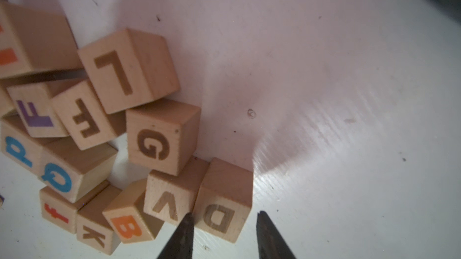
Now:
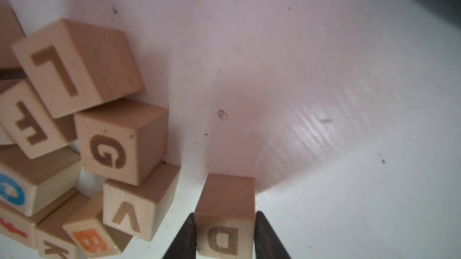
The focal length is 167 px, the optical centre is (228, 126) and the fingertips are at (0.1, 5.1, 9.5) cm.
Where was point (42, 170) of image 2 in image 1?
[85, 161]
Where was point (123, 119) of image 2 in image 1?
[167, 115]
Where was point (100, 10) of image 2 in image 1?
[145, 18]
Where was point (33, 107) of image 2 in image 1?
[90, 103]
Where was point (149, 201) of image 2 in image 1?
[189, 191]
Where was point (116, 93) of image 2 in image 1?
[162, 92]
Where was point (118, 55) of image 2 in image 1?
[162, 59]
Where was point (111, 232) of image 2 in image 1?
[146, 219]
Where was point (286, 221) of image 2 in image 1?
[306, 215]
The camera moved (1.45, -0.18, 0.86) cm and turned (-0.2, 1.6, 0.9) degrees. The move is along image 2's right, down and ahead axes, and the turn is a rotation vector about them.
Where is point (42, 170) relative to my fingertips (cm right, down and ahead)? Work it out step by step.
Match in image 1: (85, 161)
Lens distortion: small
With the camera's turn undone = (85, 161) rotated by (0.2, -1.6, -0.9) degrees = (77, 164)
Parallax in x = 77 - 42 = 35 px
Pixels from centre = 77 - 228 = -151 px
Depth = (focal length × move right - pixels from centre × move ahead) / parallax = (167 × 1.45 - (-151) × 0.86) / 35 = (242.15 - (-129.86)) / 35 = 372.01 / 35 = 10.6 cm
Right of the camera ≈ -11.9 cm
Down from the camera ≈ 2.6 cm
Offset = (right, down, depth) - fingertips = (-11.9, 2.6, 10.6) - (0.1, 5.1, 9.5) = (-12.0, -2.5, 1.1) cm
Between the fingers? no
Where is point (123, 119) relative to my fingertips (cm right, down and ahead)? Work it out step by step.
Match in image 1: (167, 115)
Lens distortion: small
With the camera's turn undone = (167, 115) rotated by (0.2, -1.6, -0.9) degrees = (161, 115)
Parallax in x = 161 - 123 = 38 px
Pixels from centre = 161 - 228 = -67 px
Depth = (focal length × move right - pixels from centre × move ahead) / parallax = (167 × 1.45 - (-67) × 0.86) / 38 = (242.15 - (-57.62)) / 38 = 299.77 / 38 = 7.9 cm
Right of the camera = (x - centre x) × depth / focal length = (123 - 228) × 7.9 / 167 = -5.0 cm
Down from the camera = (y - centre y) × depth / focal length = (119 - 126) × 7.9 / 167 = -0.3 cm
Offset = (right, down, depth) - fingertips = (-5.0, -0.3, 7.9) - (0.1, 5.1, 9.5) = (-5.1, -5.4, -1.6) cm
Between the fingers? no
